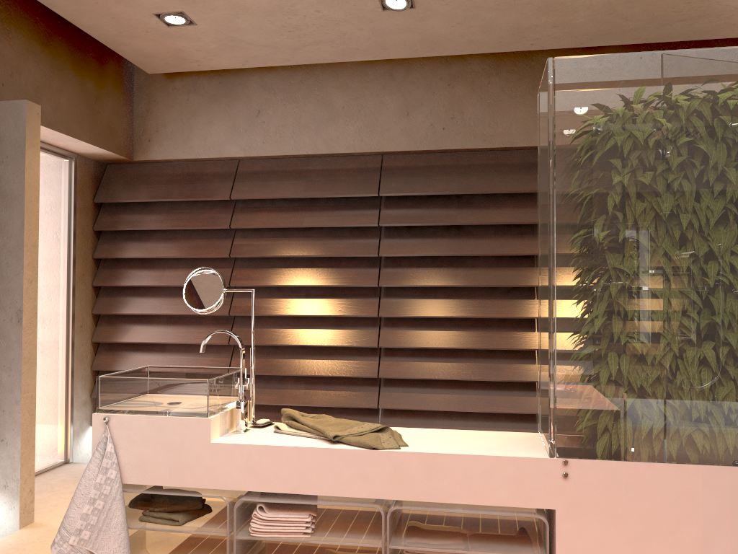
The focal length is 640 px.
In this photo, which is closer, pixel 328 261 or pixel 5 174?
pixel 5 174

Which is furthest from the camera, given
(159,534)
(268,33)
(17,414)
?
(268,33)

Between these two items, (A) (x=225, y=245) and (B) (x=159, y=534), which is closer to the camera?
(B) (x=159, y=534)

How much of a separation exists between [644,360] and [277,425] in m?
1.21

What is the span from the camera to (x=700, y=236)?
1839 mm

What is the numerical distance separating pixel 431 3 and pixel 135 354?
2905 millimetres

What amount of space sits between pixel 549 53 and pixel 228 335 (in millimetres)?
2689

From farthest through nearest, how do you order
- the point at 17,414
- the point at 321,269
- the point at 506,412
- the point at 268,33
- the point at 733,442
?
the point at 321,269
the point at 506,412
the point at 268,33
the point at 17,414
the point at 733,442

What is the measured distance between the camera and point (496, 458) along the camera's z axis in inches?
75.9

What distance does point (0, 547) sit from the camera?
9.00ft

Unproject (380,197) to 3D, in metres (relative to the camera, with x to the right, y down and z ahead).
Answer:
(0.08, -0.51, 4.12)

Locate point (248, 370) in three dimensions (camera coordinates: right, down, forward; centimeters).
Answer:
(-78, 60, 413)

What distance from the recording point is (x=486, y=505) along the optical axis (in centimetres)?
193

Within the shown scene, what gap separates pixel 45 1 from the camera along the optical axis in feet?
10.1

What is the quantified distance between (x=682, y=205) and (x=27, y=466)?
2.97m

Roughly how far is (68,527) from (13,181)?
173 centimetres

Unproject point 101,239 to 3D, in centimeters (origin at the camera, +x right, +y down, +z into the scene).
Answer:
(-184, -26, 440)

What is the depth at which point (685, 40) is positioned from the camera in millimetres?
3532

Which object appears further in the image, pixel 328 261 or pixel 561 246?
pixel 328 261

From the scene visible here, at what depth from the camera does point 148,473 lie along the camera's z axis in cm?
212

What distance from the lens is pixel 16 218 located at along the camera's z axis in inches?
118

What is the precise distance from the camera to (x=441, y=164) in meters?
4.04

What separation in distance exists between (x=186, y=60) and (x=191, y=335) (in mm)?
1735
